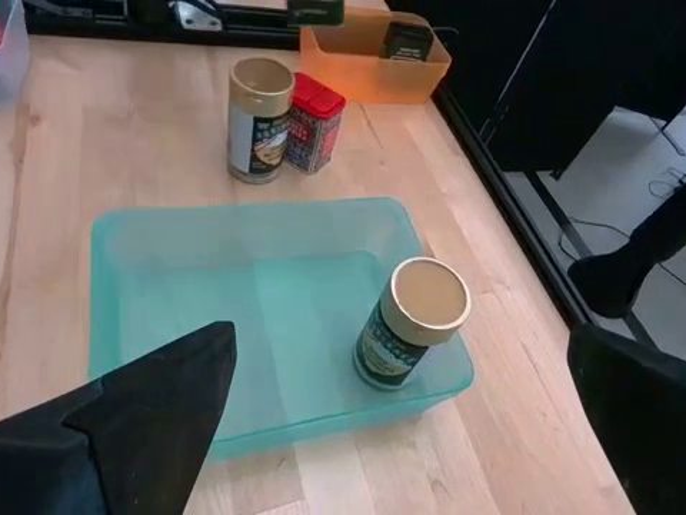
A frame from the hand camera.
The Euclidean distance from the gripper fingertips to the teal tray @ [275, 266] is 0.33 m.
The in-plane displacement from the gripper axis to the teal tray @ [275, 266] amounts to 0.09 m to the left and 0.10 m down.
